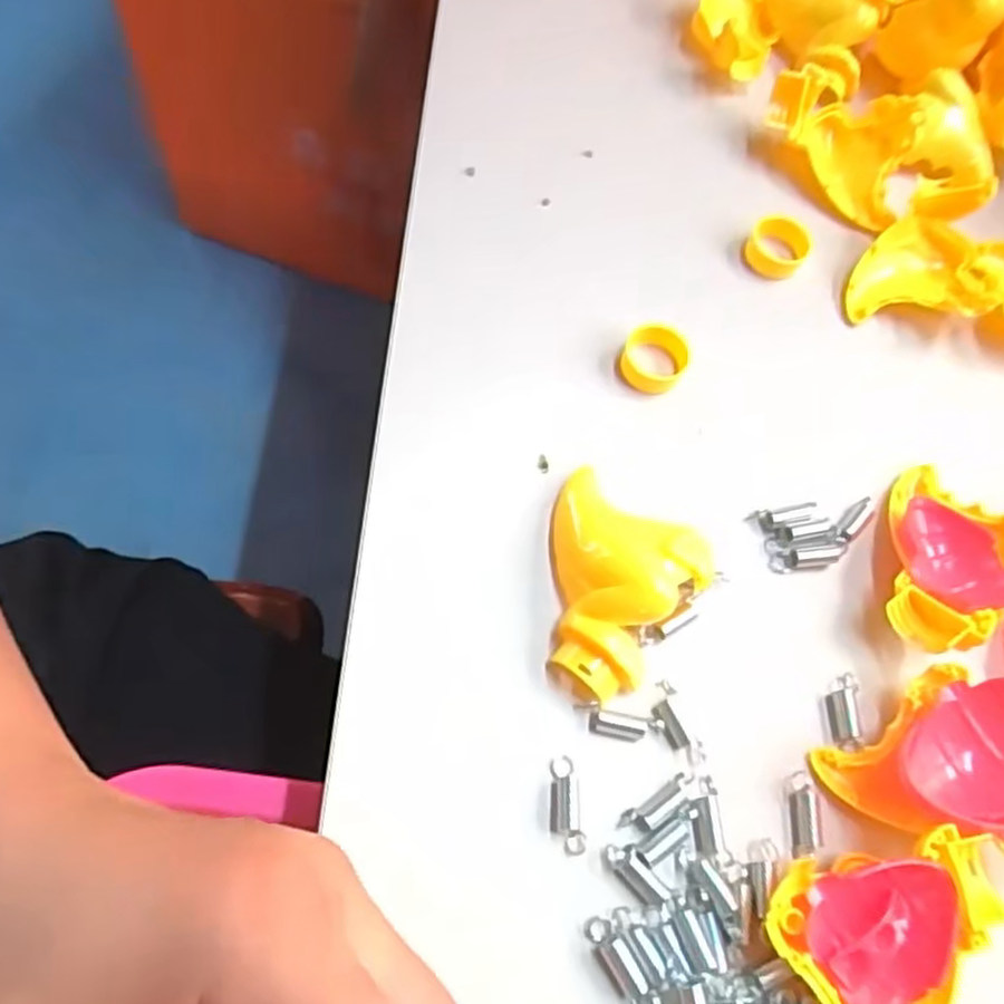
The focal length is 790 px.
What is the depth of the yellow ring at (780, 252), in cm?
33.2
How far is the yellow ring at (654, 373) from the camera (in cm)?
30.6
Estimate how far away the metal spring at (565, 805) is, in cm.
24.0
